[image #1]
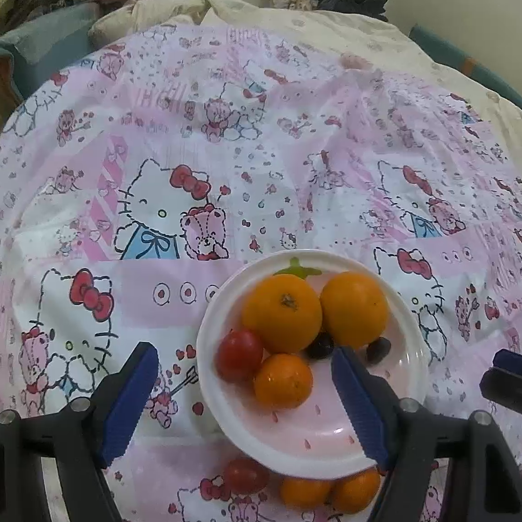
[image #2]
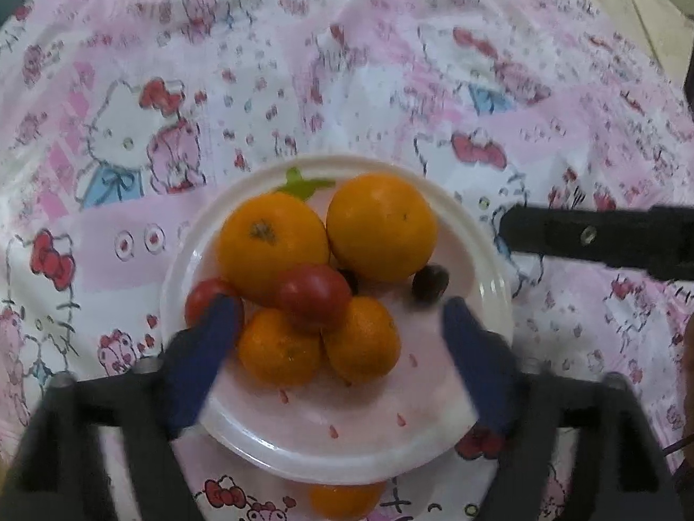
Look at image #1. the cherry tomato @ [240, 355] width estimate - 33 millimeters
